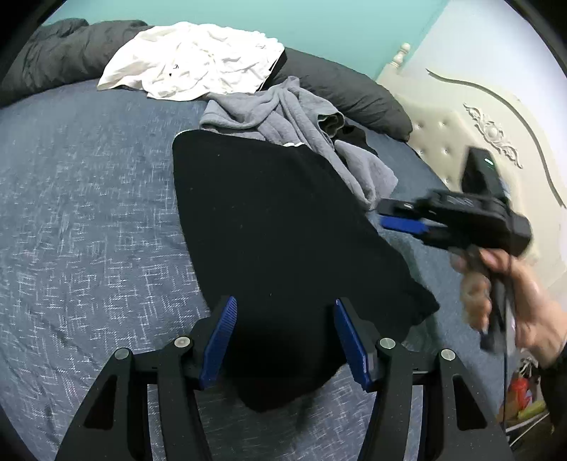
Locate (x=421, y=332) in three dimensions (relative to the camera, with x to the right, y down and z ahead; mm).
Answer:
(205, 136, 262)

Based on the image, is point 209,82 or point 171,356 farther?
point 209,82

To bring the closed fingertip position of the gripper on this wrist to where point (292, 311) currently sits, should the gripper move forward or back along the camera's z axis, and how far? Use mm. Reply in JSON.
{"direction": "forward", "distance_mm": 43}

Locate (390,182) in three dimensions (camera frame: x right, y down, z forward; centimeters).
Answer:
(19.0, -10.5, 34.9)

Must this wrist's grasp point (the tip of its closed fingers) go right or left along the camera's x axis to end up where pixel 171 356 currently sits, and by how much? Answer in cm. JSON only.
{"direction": "left", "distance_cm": 4.1}

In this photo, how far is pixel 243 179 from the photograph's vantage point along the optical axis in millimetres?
236

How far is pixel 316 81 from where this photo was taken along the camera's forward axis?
1.960ft

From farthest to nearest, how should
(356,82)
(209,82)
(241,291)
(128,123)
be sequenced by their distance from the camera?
(356,82), (209,82), (128,123), (241,291)

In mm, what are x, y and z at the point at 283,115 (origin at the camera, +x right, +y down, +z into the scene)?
(-3, -252, 385)

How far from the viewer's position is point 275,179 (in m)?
0.252

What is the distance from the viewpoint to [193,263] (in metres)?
0.181

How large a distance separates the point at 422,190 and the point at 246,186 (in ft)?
2.131

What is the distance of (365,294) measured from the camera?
7.75 inches

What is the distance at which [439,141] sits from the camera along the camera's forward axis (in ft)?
2.486

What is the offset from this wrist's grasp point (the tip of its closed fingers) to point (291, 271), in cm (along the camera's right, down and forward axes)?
(0.7, -0.8, 6.4)

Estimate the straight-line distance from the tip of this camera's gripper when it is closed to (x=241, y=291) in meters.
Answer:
0.056

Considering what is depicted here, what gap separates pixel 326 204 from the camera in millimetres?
252

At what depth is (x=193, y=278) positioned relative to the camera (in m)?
0.176

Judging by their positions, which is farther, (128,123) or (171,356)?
(128,123)

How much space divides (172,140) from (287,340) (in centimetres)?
30.0

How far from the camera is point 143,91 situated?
321 millimetres

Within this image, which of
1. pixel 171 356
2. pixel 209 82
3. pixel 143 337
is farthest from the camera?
pixel 209 82

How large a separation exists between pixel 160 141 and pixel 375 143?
0.731 metres

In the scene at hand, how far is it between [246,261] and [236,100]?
13.48 inches

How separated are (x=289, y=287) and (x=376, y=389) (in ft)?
0.419

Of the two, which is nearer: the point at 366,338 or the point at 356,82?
the point at 366,338

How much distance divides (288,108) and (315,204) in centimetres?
25.6
